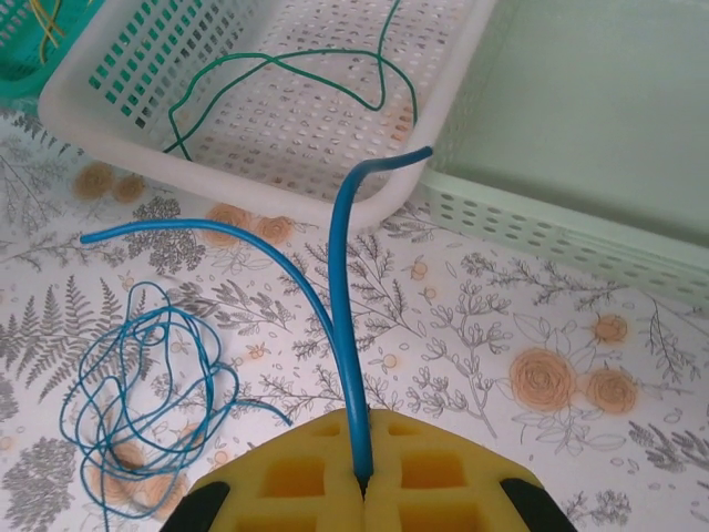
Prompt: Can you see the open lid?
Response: no

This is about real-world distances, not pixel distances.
Prompt: Tell me the distance between point x=428, y=293 and point x=141, y=513.
Response: approximately 24.2cm

Prompt: what depth is point x=214, y=429 at
Response: approximately 29.0cm

Prompt: Locate a green basket and estimate the distance from the camera (cm).
Response: x=532, y=216, 22.6cm

